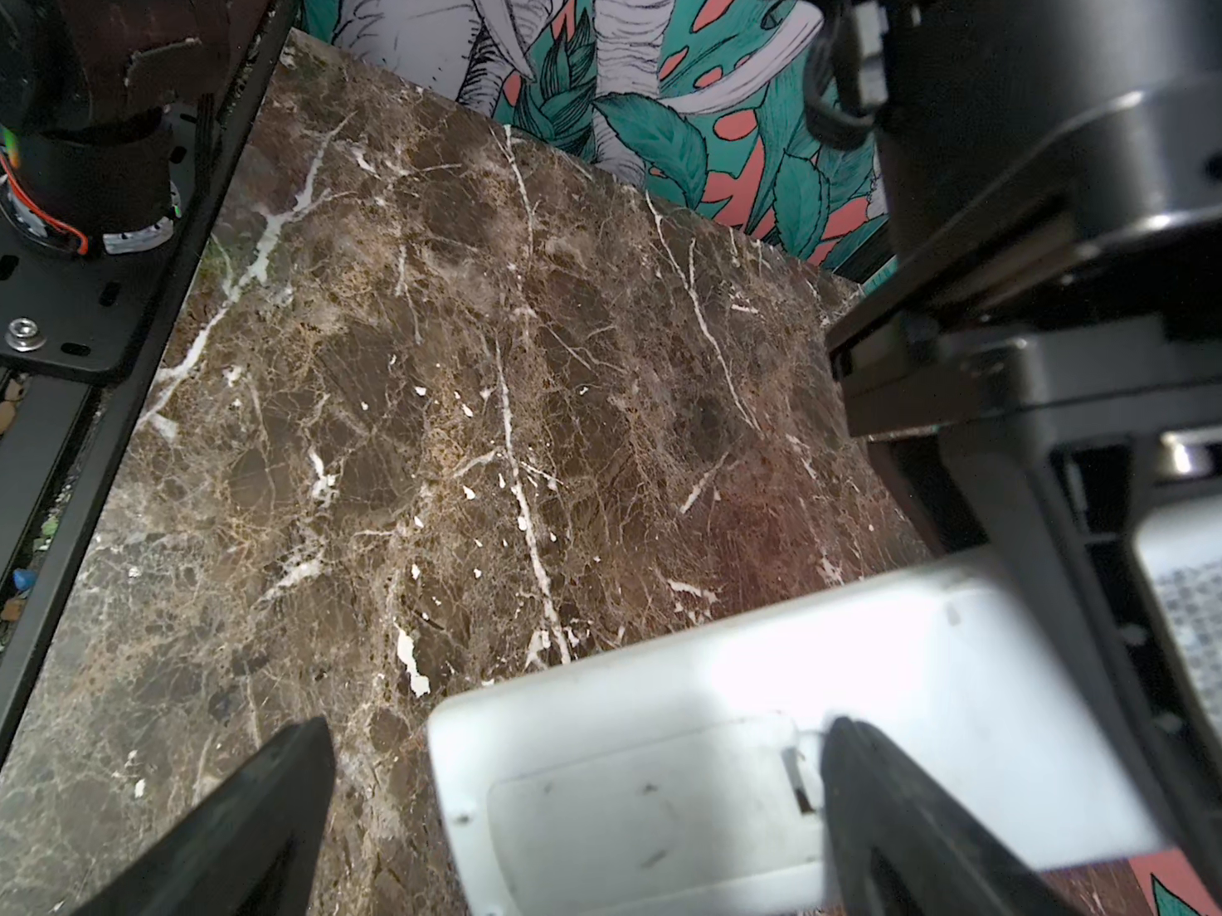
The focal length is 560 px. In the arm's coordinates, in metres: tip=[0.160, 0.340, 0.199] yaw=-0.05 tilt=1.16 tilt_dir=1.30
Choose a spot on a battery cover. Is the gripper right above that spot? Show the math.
Battery cover: at (644, 809)
Where the gripper would land: (522, 770)
Gap right in the picture: about 0.019 m
Gap up in the picture: about -0.006 m
Picture right, in the arm's axes = (cos(yaw), sin(yaw)) = (cos(-0.05), sin(-0.05)) = (0.999, -0.050)
Picture up, in the arm's axes = (-sin(yaw), cos(yaw)) = (0.050, 0.999)
Move = gap right * picture right + gap up * picture up = 0.019 * (0.999, -0.050) + (-0.006) * (0.050, 0.999) = (0.019, -0.007) m
Goal = tip + move = (0.160, 0.340) + (0.019, -0.007) = (0.179, 0.333) m
Length of the move = sqrt(0.019^2 + (-0.007)^2) = 0.02025 m
Lined up (within 0.02 m)? 0.02025 >= 0.02, so no
